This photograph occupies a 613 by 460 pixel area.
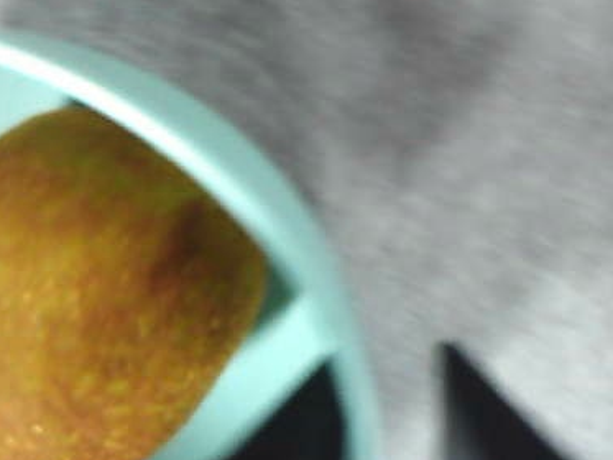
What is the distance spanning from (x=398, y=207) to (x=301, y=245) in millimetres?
51

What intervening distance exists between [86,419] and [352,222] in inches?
2.42

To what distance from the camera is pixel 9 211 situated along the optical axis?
10.7 centimetres

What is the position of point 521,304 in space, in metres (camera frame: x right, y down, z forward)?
(0.043, 0.015, 0.144)

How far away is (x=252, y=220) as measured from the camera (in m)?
0.08

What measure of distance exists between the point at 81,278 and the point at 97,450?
2.6 cm

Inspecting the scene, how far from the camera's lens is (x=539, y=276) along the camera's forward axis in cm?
14.1

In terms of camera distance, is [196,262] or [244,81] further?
[244,81]

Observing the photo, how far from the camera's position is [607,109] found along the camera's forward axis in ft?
0.41

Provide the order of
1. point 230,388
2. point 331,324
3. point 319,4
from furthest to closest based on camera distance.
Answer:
point 230,388 → point 319,4 → point 331,324

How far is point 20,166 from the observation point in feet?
0.36

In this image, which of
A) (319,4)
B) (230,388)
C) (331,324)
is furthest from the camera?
(230,388)

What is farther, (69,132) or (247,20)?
(247,20)

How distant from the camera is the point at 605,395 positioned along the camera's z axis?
0.481ft

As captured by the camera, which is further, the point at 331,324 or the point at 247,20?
the point at 247,20

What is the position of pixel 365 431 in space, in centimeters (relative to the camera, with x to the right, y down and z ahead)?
(0.8, 2.8, 10.6)

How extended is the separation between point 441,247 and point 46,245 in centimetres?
7.2

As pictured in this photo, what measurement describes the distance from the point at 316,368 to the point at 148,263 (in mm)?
29

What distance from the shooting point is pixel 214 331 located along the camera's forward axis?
0.383 ft

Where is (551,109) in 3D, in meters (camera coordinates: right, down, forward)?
(0.044, -0.022, 0.128)

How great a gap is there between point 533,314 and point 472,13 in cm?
6.0

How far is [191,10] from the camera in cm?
14.0

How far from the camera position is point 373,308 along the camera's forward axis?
15.3cm
